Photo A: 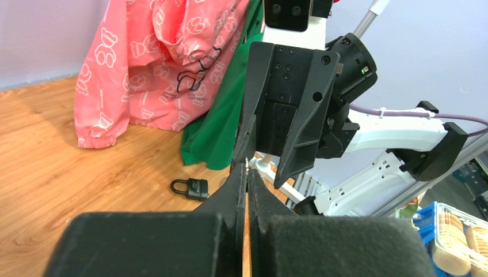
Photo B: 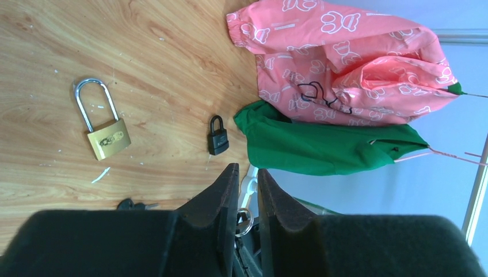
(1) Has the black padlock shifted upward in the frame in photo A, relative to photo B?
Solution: no
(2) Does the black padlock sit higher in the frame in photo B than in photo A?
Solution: yes
